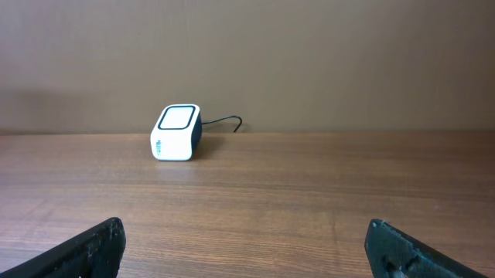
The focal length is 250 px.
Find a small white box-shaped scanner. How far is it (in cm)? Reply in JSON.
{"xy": [175, 133], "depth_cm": 51.2}
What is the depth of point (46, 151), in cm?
61.6
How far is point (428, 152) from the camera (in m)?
0.488
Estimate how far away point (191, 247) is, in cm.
32.1
